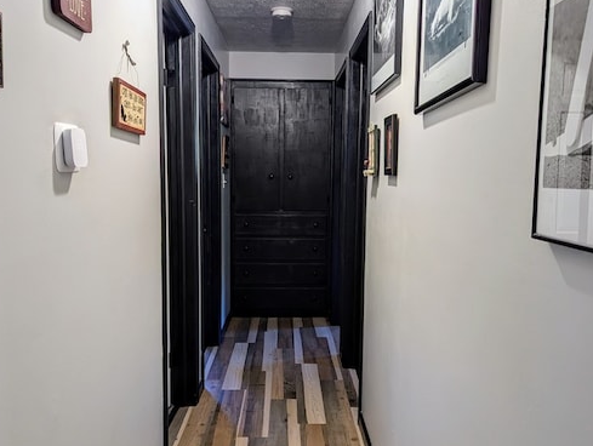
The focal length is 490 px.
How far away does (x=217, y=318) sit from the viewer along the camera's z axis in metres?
3.69

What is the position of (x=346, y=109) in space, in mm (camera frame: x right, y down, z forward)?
(343, -775, 3347)

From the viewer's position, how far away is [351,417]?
2.68m

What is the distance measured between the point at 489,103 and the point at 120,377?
51.2 inches

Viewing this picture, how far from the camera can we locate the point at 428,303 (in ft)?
4.53

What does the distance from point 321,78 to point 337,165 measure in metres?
0.81

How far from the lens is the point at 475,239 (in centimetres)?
105

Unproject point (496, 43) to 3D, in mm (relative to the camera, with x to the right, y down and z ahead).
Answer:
(395, -354, 960)

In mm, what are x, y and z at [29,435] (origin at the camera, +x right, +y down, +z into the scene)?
(-542, 433, 984)

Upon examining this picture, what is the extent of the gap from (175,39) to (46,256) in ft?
5.79

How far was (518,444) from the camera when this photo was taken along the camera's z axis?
2.75 feet

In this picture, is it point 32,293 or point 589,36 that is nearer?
point 589,36

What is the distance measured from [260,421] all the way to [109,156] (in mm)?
1781

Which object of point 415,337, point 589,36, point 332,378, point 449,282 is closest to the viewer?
point 589,36

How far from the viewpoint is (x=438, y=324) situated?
129 cm

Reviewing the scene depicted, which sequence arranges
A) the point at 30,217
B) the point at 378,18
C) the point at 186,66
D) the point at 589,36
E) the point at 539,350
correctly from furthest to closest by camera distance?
the point at 186,66 > the point at 378,18 > the point at 30,217 > the point at 539,350 > the point at 589,36

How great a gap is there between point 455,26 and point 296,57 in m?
3.43

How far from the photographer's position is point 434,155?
1.36m

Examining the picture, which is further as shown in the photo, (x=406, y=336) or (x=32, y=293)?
(x=406, y=336)

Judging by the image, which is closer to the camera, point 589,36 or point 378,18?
point 589,36

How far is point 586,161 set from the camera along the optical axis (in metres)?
0.64

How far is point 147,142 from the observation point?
1760mm

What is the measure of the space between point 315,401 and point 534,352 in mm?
2256
